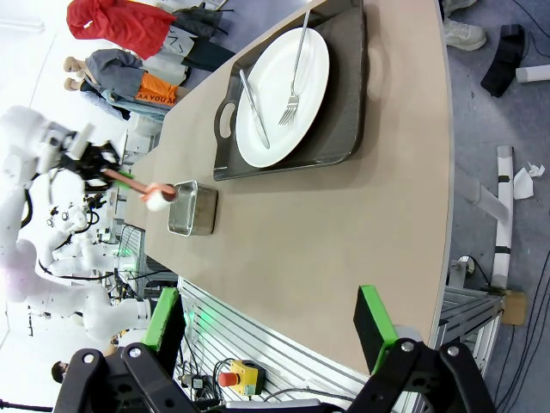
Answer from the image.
| viewer distance to the point at (389, 290) | 1.0 ft |
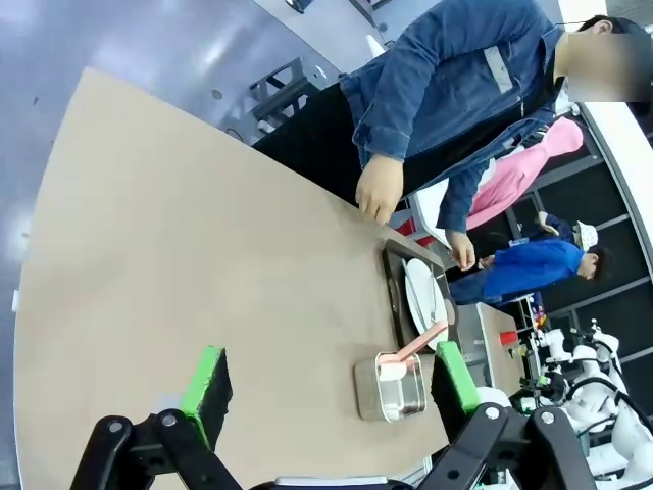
| viewer distance to the point at (119, 67) | 4.3 ft |
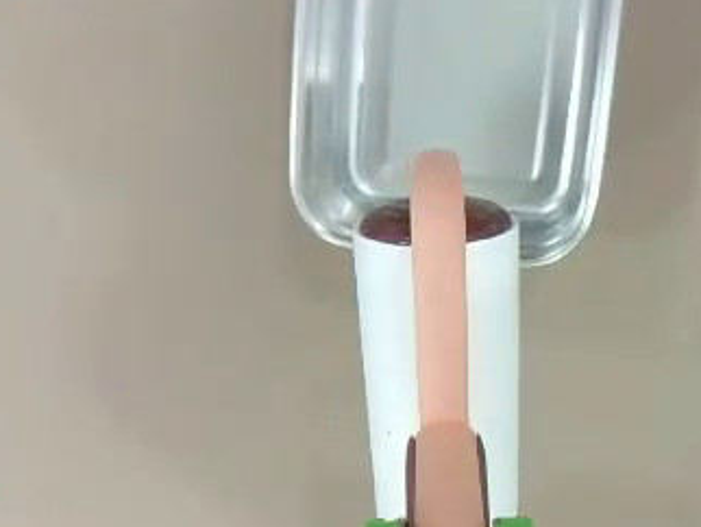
| viewer distance to the point at (31, 314) | 1.5 ft |
